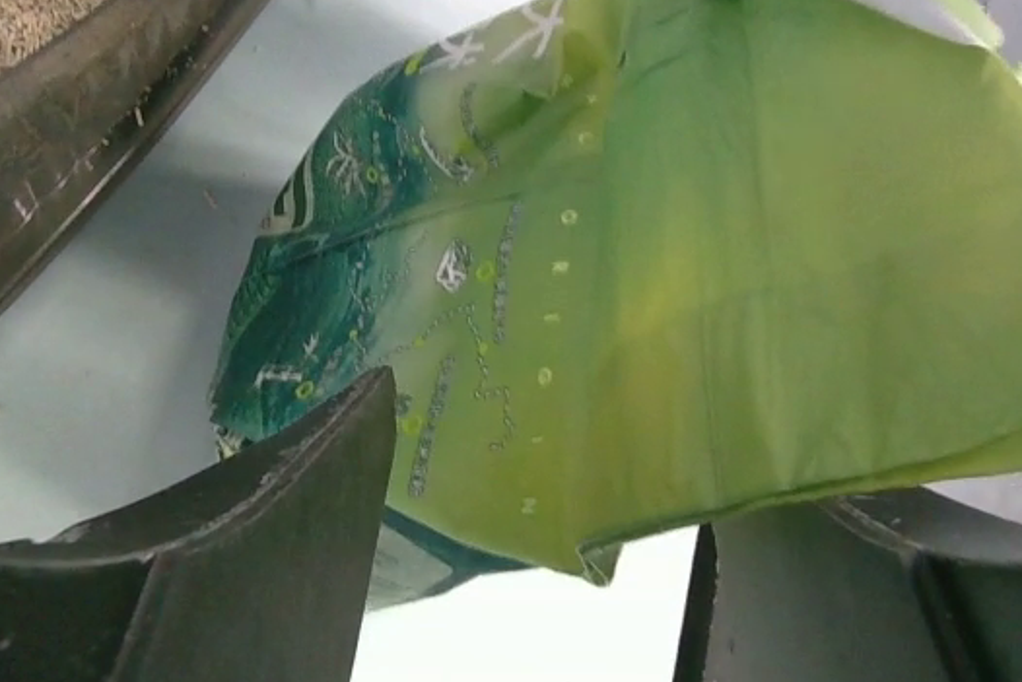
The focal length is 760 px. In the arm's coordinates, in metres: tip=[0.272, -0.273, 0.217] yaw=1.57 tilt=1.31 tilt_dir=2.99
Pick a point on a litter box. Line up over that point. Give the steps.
Litter box: at (32, 150)
Spot straight below the gripper: (541, 374)
Error right in the image ≈ -0.110 m
Error up in the image ≈ 0.085 m
Image right, in the arm's axes = (cos(yaw), sin(yaw)) = (cos(1.57), sin(1.57)) = (0.001, 1.000)
Image up, in the arm's axes = (-sin(yaw), cos(yaw)) = (-1.000, 0.001)
Move = error right × image right + error up × image up = -0.110 × (0.001, 1.000) + 0.085 × (-1.000, 0.001) = (-0.085, -0.110) m
New position = tip + move = (0.272, -0.273) + (-0.085, -0.110) = (0.187, -0.383) m
Length of the move = √((-0.085)² + (-0.110)²) = 0.139 m
Lined up before moving (within 0.02 m)? 0.139 ≥ 0.02, so no
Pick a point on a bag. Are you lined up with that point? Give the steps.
Bag: at (714, 234)
Spot straight below the gripper: (541, 374)
Error right in the image ≈ 0.000 m
Error up in the image ≈ 0.008 m
Image right, in the arm's axes = (cos(yaw), sin(yaw)) = (cos(1.57), sin(1.57)) = (0.001, 1.000)
Image up, in the arm's axes = (-sin(yaw), cos(yaw)) = (-1.000, 0.001)
Move = error right × image right + error up × image up = 0.000 × (0.001, 1.000) + 0.008 × (-1.000, 0.001) = (-0.008, 0.000) m
New position = tip + move = (0.272, -0.273) + (-0.008, 0.000) = (0.264, -0.273) m
Length of the move = √((-0.008)² + 0.000²) = 0.008 m
Lined up (within 0.02 m)? 0.008 < 0.02, so yes
